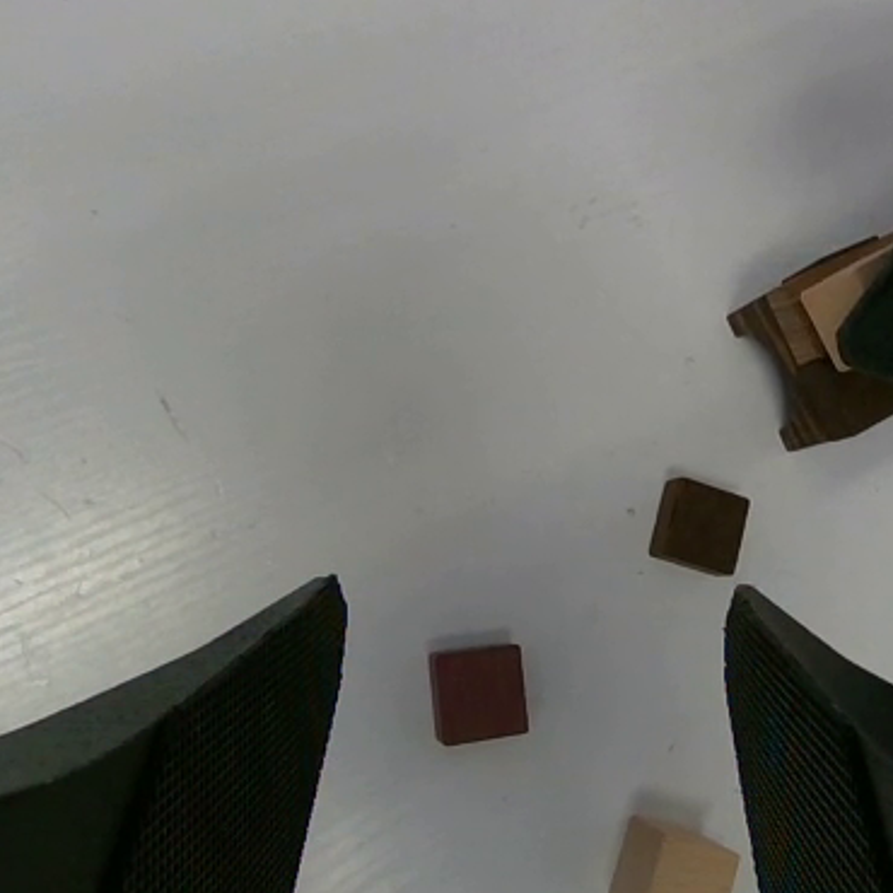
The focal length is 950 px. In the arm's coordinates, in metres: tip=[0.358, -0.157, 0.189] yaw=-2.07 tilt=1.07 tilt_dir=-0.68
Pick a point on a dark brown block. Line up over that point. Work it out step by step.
Dark brown block: at (476, 684)
Spot straight below the gripper: (387, 618)
Gap right in the picture ≈ 0.028 m
Gap up in the picture ≈ -0.021 m
Picture right, in the arm's axes = (cos(yaw), sin(yaw)) = (cos(-2.07), sin(-2.07)) = (-0.479, -0.878)
Picture up, in the arm's axes = (-sin(yaw), cos(yaw)) = (0.878, -0.479)
Move = gap right · picture right + gap up · picture up = 0.028 · (-0.479, -0.878) + (-0.021) · (0.878, -0.479) = (-0.032, -0.015) m
New position = tip + move = (0.358, -0.157) + (-0.032, -0.015) = (0.326, -0.172) m
Length of the move = √((-0.032)² + (-0.015)²) = 0.035 m
Lined up before moving (within 0.02 m)? 0.035 ≥ 0.02, so no
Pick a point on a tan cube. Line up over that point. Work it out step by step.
Tan cube: at (674, 877)
Spot straight below the gripper: (387, 618)
Gap right in the picture ≈ 0.094 m
Gap up in the picture ≈ -0.083 m
Picture right, in the arm's axes = (cos(yaw), sin(yaw)) = (cos(-2.07), sin(-2.07)) = (-0.479, -0.878)
Picture up, in the arm's axes = (-sin(yaw), cos(yaw)) = (0.878, -0.479)
Move = gap right · picture right + gap up · picture up = 0.094 · (-0.479, -0.878) + (-0.083) · (0.878, -0.479) = (-0.118, -0.043) m
New position = tip + move = (0.358, -0.157) + (-0.118, -0.043) = (0.240, -0.200) m
Length of the move = √((-0.118)² + (-0.043)²) = 0.126 m
Lined up before moving (within 0.02 m)? 0.126 ≥ 0.02, so no
